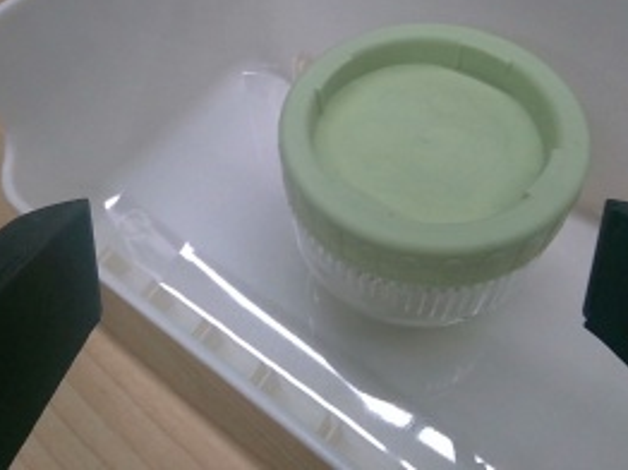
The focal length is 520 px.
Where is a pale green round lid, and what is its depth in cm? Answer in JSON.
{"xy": [435, 128], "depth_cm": 14.7}
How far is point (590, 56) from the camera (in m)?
0.163
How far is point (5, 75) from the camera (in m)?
0.168
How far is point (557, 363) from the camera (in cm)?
16.9
